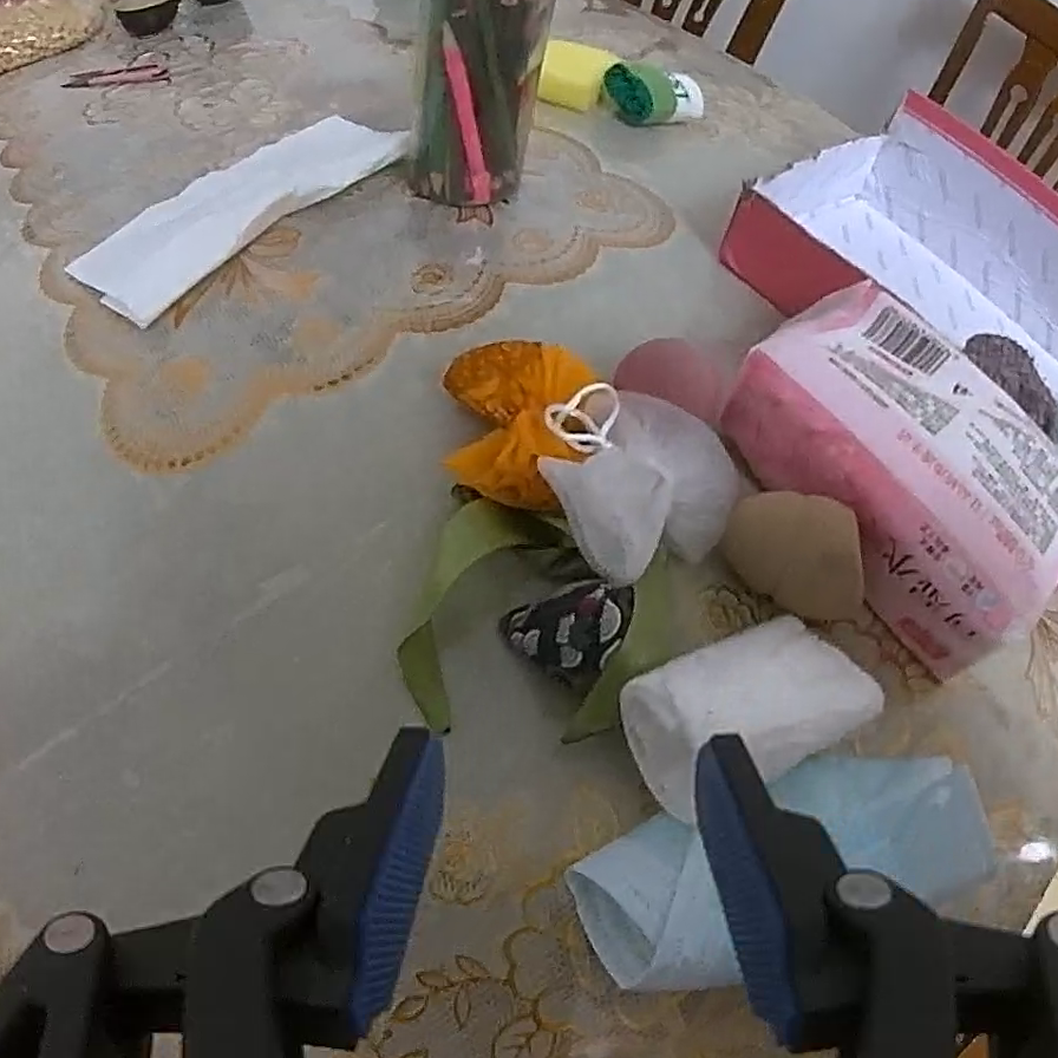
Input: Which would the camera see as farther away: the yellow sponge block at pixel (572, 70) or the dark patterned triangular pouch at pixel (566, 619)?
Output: The yellow sponge block.
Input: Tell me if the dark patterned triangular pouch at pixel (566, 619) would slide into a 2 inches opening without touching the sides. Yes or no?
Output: Yes.
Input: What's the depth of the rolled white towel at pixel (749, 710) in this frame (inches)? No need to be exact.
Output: Approximately 8 inches.
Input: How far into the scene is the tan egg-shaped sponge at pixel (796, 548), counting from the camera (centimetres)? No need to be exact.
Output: Approximately 23 centimetres.
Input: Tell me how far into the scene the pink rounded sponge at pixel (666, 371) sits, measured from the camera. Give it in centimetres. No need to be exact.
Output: Approximately 25 centimetres.
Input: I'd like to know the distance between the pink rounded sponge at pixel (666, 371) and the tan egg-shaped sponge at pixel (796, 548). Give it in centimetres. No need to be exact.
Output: Approximately 8 centimetres.
